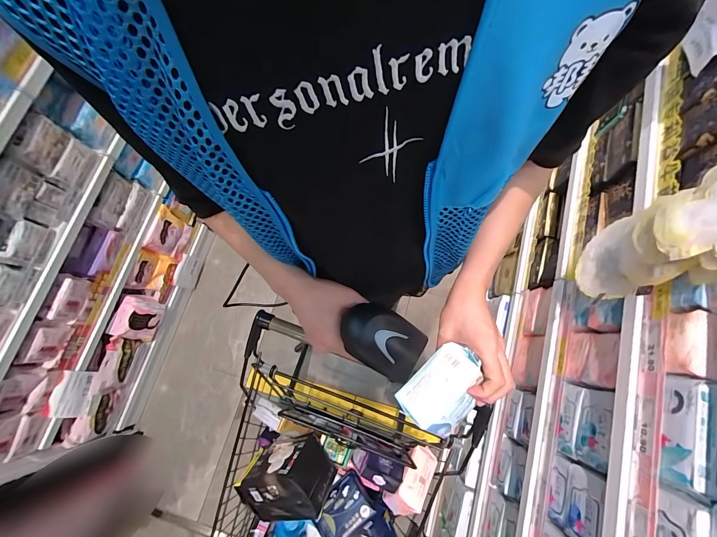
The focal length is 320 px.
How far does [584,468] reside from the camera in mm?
645

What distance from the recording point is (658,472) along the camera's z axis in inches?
19.12

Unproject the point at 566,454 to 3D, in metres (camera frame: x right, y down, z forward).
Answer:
(0.462, 0.414, 0.700)

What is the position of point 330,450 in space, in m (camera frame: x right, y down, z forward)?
(-0.058, 0.380, 0.656)

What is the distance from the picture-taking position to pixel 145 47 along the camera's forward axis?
6.88 inches

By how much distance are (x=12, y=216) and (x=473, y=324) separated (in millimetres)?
1174

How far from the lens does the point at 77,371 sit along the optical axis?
1.153 m

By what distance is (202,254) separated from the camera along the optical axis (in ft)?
5.405

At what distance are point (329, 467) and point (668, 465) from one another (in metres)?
0.553

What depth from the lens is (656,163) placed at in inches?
26.10

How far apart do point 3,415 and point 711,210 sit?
1747mm

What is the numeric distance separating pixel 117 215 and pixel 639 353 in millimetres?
1528

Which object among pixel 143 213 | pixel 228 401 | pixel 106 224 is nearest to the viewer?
pixel 106 224

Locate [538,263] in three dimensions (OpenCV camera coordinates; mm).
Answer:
(613, -18, 1075)

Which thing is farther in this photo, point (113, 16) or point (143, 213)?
point (143, 213)

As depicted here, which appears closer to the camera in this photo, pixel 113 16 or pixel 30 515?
pixel 113 16

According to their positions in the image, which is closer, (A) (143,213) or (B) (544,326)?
(B) (544,326)

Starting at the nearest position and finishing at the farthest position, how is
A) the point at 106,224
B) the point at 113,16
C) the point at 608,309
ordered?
the point at 113,16, the point at 608,309, the point at 106,224

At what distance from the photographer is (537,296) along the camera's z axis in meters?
1.046

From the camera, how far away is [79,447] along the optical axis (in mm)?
1245

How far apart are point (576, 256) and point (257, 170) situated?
941mm

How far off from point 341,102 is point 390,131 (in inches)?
1.72

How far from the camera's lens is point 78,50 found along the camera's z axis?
181mm
